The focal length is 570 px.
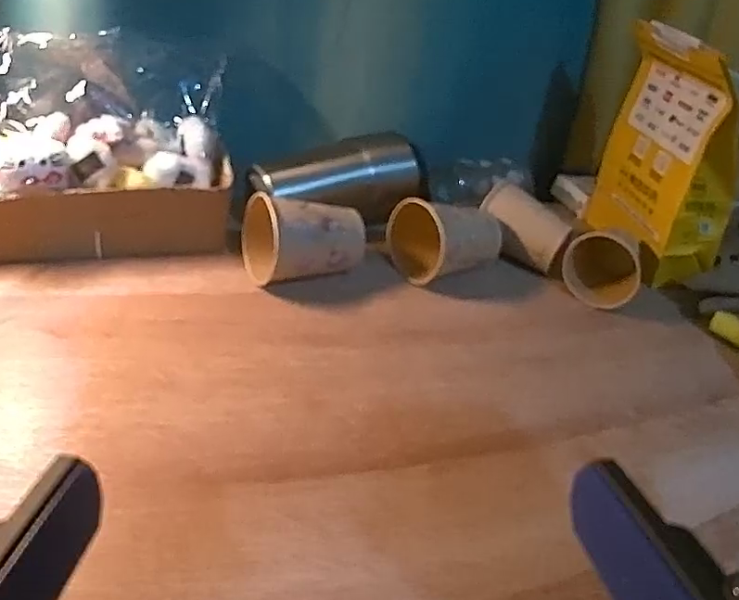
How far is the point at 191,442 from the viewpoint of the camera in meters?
0.31

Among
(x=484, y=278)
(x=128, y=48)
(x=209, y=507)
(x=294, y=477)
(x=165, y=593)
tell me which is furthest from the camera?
(x=484, y=278)

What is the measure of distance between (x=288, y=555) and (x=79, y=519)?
19.0 cm

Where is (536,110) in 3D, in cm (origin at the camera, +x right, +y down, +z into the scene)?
(20.0, -22.4, 63.0)

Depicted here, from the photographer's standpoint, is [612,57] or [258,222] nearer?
[258,222]

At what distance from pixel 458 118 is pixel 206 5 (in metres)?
0.29

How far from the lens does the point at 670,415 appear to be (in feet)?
1.30

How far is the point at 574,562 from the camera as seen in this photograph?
28.1cm

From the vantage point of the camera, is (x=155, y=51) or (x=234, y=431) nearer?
(x=234, y=431)

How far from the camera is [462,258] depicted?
0.48m

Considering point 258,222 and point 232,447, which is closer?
point 232,447

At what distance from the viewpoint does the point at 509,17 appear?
54.8cm

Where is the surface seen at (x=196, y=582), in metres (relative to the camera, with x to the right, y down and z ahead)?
(-0.081, 0.135, 0.237)

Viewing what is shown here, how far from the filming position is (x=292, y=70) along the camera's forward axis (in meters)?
0.54

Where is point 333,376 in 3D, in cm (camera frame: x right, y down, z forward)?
(-2.4, 5.1, 37.6)

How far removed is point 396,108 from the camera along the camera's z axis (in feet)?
1.88

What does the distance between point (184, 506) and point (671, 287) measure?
1.750ft

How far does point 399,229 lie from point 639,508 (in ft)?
1.40

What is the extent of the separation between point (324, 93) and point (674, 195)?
0.37m

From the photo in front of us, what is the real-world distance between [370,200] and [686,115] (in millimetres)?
341

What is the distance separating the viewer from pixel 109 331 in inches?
14.53

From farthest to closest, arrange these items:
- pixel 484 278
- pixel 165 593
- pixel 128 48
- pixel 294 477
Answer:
1. pixel 484 278
2. pixel 128 48
3. pixel 294 477
4. pixel 165 593

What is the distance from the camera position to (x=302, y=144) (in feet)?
1.93
